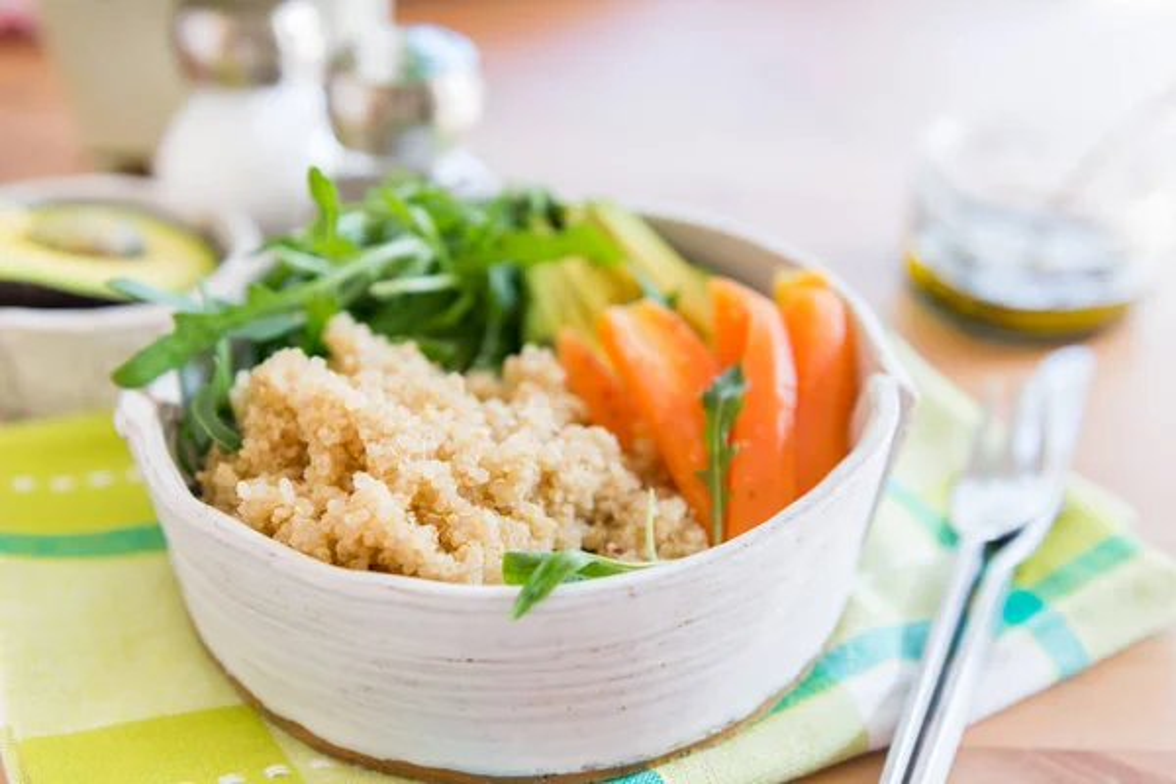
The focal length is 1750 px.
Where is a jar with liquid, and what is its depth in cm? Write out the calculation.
Location: (1033, 230)
Opposite edges: (914, 208), (1169, 255)
Size in the image = sqrt((1169 - 914)^2 + (255 - 208)^2) = 259 px
True size ≈ 7.4 cm
Distance = focal length * true size / size in the image = 1750 * 7.4 / 259 = 50.0 cm
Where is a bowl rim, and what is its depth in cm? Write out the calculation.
Location: (316, 571)
Opposite edges: (157, 500), (910, 406)
Size in the image = sqrt((910 - 157)^2 + (500 - 406)^2) = 759 px
True size ≈ 15.2 cm
Distance = focal length * true size / size in the image = 1750 * 15.2 / 759 = 35.0 cm
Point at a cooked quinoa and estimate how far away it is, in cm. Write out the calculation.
Location: (432, 465)
Opposite edges: (212, 453), (683, 500)
Size in the image = sqrt((683 - 212)^2 + (500 - 453)^2) = 473 px
True size ≈ 9.5 cm
Distance = focal length * true size / size in the image = 1750 * 9.5 / 473 = 35.1 cm
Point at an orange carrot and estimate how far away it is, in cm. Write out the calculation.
Location: (759, 408)
Opposite edges: (749, 289), (765, 520)
Size in the image = sqrt((765 - 749)^2 + (520 - 289)^2) = 232 px
True size ≈ 5.0 cm
Distance = focal length * true size / size in the image = 1750 * 5.0 / 232 = 37.7 cm
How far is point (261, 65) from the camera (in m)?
0.512
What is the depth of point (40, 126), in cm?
63.0
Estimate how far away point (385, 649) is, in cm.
33.0
